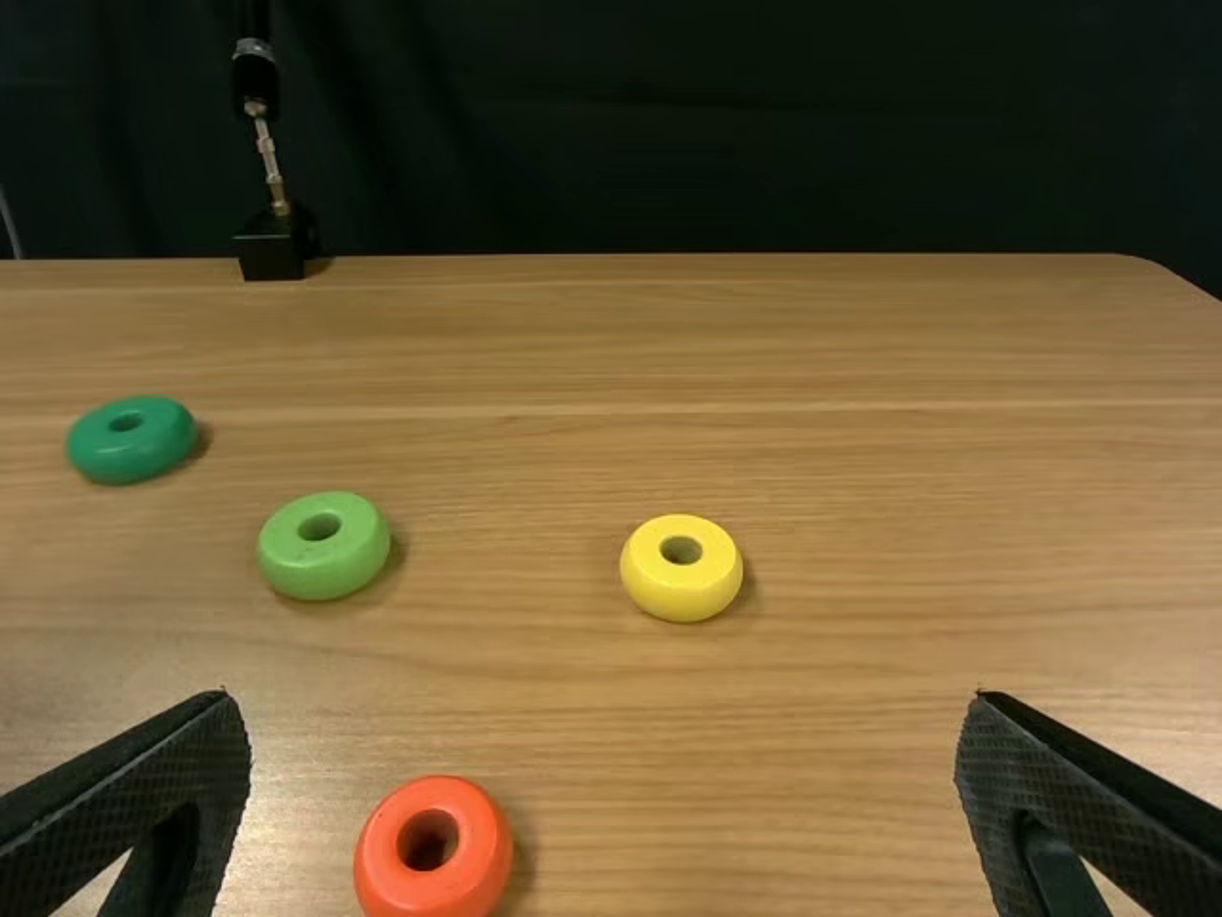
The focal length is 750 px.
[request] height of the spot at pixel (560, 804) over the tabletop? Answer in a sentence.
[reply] Measured up from the tabletop, the spot at pixel (560, 804) is at 0.000 meters.
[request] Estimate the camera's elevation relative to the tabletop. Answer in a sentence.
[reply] The lens's height over the tabletop is 0.227 meters.
